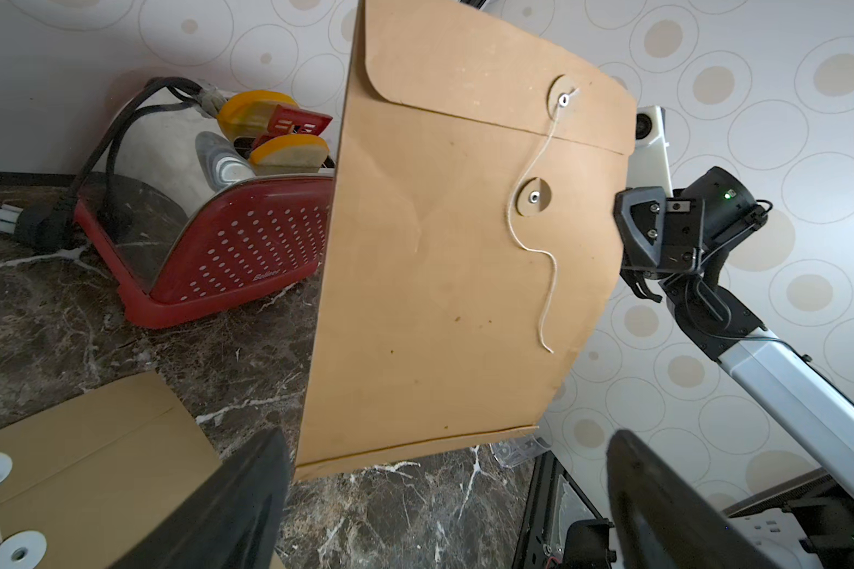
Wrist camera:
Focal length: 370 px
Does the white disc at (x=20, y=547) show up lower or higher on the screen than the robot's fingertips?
Lower.
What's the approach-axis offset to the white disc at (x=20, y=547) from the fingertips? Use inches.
About 2.8 inches.
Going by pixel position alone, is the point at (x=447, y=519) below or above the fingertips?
Below.
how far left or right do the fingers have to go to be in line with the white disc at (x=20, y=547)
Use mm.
285 millimeters to the left.
